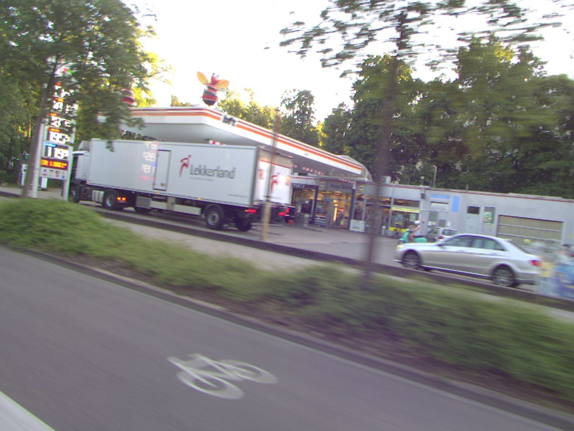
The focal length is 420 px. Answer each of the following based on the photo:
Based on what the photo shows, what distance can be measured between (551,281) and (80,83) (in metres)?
12.0

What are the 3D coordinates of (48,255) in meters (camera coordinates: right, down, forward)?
(-4.62, 0.76, 8.66)

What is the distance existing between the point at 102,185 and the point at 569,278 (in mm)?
22356

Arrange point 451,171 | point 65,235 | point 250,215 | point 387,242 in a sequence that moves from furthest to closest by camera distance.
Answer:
point 451,171, point 387,242, point 250,215, point 65,235

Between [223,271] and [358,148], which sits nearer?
[223,271]

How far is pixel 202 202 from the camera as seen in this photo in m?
21.1

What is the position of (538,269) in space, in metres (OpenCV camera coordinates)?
(7.11, 1.45, 11.48)

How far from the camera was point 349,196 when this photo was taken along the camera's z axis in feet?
141

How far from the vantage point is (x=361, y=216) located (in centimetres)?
3586

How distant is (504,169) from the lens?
44.1 metres

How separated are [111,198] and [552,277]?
2170 centimetres

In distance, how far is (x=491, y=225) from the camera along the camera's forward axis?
29.5 m

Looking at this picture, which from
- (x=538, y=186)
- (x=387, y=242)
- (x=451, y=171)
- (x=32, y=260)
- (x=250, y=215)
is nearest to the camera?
(x=32, y=260)

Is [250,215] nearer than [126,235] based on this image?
No

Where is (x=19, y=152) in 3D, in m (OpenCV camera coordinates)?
(-31.31, -7.09, 52.47)

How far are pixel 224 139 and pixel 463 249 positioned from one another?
1378cm

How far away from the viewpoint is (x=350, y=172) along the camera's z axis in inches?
1257

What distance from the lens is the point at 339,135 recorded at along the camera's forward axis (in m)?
53.7

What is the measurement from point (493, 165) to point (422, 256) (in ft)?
135

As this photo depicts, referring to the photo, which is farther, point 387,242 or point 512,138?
point 387,242

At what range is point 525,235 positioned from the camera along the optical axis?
93.1 ft

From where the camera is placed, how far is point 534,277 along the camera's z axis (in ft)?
37.7

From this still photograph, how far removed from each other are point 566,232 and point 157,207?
83.5 feet
